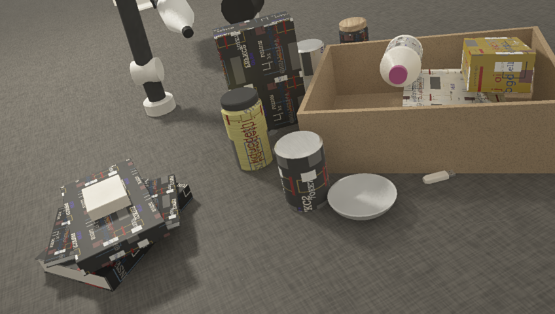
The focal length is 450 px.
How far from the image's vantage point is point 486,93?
786mm

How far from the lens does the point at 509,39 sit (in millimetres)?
803

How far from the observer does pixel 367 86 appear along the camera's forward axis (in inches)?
39.08

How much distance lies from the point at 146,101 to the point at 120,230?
0.53m

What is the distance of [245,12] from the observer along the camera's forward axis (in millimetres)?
1108

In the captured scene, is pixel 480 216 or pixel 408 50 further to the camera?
pixel 408 50

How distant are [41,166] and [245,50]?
1.772 ft

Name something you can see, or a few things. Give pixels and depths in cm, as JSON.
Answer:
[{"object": "bottle", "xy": [177, 16], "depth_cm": 126.6}, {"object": "jar", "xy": [247, 128], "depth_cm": 78.3}, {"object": "box", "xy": [264, 64], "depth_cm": 87.4}, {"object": "can", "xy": [303, 171], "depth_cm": 66.5}]

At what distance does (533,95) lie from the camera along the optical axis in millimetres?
843

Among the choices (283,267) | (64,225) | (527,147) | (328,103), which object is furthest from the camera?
(328,103)

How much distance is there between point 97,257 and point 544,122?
0.65 meters

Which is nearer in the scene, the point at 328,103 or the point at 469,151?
the point at 469,151

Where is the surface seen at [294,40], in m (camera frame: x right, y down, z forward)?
(0.032, -0.222, 0.861)

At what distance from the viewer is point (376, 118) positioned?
27.71 inches

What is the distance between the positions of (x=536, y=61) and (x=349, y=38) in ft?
1.21

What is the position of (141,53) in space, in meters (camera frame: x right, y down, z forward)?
(-0.314, -0.240, 1.046)

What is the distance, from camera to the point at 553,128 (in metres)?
0.64

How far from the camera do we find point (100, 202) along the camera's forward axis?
68.6cm
